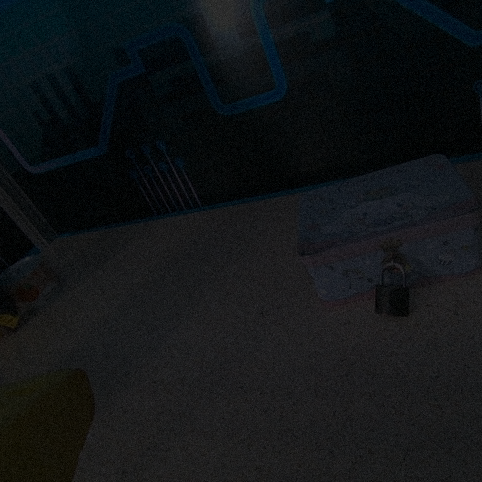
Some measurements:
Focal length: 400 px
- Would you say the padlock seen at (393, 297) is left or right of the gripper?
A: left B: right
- B
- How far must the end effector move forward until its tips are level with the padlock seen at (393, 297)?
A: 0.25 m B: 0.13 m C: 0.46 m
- A
